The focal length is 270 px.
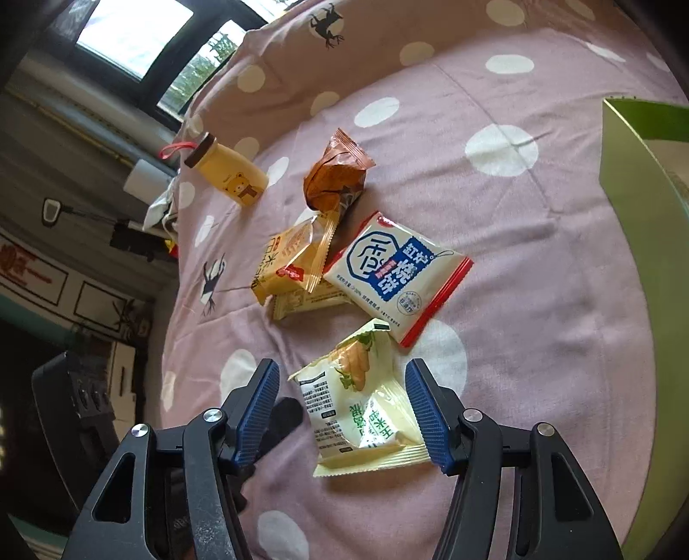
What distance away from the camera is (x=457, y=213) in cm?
18.1

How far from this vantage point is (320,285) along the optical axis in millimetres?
229

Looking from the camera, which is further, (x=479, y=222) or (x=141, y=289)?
(x=141, y=289)

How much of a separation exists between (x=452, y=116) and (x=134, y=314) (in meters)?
2.54

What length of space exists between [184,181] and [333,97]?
1.365 ft

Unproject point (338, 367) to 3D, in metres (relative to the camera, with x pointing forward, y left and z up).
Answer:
(0.153, 0.002, -0.043)

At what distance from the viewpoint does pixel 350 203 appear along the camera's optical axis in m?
0.25

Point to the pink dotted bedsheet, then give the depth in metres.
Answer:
(538, 267), 0.131 metres

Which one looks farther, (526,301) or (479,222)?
(479,222)

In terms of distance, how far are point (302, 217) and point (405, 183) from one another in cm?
12.8

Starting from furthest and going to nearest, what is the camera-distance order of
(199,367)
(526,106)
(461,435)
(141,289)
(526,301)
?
(141,289), (199,367), (526,106), (526,301), (461,435)

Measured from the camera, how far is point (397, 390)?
0.15 meters

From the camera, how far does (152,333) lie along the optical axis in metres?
1.80

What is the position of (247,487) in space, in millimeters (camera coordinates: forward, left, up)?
(191, 90, -183)

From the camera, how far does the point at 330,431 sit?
0.14 metres

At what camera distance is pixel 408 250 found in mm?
183

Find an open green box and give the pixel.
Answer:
(637,181)

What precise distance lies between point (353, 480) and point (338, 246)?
0.19m

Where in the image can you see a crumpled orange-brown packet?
[336,172]

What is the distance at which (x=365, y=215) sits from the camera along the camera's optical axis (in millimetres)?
239
